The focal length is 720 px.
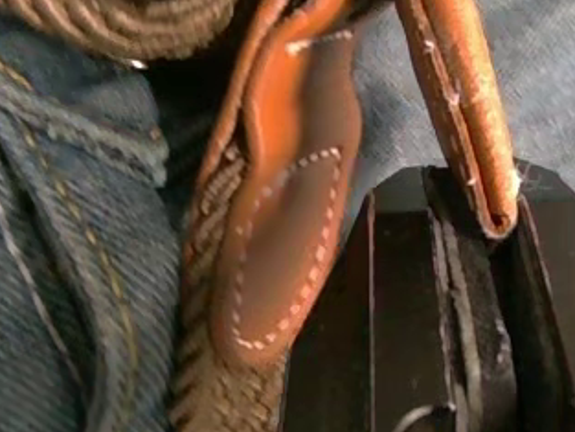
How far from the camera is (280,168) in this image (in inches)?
3.69

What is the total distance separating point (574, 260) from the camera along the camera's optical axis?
0.065 metres

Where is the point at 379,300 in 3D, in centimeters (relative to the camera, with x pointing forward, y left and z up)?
(6.5, -0.8, -0.7)

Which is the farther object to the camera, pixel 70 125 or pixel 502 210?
pixel 70 125

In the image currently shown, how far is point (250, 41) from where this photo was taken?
0.295 feet

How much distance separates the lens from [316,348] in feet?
0.207

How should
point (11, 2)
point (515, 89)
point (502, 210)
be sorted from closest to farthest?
point (502, 210) → point (11, 2) → point (515, 89)

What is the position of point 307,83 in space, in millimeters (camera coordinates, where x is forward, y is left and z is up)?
(94, -3, 17)

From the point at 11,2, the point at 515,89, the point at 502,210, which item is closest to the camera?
the point at 502,210

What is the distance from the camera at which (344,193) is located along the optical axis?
3.93 inches

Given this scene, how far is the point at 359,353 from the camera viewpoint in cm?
6.1

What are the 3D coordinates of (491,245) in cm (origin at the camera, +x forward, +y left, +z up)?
(7.3, -2.1, -0.3)

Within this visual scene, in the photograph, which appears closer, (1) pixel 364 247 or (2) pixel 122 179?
(1) pixel 364 247

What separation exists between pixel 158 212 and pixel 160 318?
0.047ft

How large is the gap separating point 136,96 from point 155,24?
1.3cm

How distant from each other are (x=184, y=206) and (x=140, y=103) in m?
0.015

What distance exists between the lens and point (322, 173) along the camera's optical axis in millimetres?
97

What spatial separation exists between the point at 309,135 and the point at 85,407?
4.5 centimetres

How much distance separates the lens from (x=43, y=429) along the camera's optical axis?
99 millimetres

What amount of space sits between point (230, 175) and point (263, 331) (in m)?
0.020

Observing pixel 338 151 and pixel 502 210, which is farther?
pixel 338 151

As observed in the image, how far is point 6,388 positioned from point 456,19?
7.1 cm

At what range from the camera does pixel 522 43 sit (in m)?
0.137
